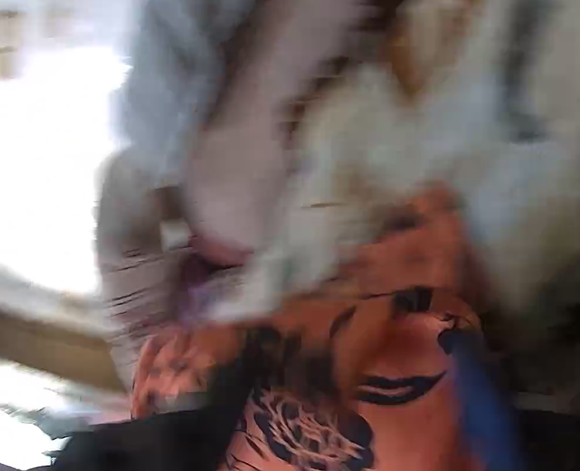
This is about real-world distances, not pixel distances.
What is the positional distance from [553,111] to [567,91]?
0.040 ft

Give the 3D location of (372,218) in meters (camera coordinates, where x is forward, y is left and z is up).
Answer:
(0.259, -0.060, 0.013)

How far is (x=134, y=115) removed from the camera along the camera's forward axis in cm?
38.0

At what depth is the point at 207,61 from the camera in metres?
0.353

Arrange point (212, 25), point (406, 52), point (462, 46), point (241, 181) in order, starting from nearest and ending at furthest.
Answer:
point (462, 46)
point (406, 52)
point (212, 25)
point (241, 181)

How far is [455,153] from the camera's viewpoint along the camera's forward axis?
0.614 feet

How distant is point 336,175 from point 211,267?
42.7cm

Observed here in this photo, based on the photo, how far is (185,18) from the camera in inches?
12.11

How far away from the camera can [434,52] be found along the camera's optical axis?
229 mm

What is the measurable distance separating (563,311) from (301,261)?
277 mm

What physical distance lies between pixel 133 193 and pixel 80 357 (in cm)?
103.6

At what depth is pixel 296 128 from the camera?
41.6 centimetres

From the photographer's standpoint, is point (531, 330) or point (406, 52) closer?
point (531, 330)

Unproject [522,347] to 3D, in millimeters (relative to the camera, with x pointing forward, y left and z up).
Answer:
(123, -95, -48)

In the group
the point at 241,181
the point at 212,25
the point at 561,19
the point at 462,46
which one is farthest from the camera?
the point at 241,181

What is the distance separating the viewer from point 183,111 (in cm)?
38.5

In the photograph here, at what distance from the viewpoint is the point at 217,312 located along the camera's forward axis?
644 mm

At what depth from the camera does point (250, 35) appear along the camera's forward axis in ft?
1.201

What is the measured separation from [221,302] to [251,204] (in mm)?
204

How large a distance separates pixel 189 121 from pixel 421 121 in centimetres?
27.7

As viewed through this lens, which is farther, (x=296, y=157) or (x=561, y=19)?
(x=296, y=157)

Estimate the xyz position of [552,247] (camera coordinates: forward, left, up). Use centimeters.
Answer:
(11.9, -10.5, -0.5)

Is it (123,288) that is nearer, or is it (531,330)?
(531,330)
